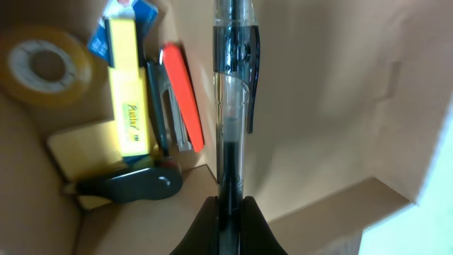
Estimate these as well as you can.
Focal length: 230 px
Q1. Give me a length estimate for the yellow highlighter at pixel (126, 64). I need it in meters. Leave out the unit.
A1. 0.11

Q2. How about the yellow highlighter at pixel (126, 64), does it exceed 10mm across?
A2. Yes

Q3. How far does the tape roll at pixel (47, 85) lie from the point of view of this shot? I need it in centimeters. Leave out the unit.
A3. 16

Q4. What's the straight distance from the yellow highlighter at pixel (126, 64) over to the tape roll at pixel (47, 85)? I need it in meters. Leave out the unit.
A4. 0.06

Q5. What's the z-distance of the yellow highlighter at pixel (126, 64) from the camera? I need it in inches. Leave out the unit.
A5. 6

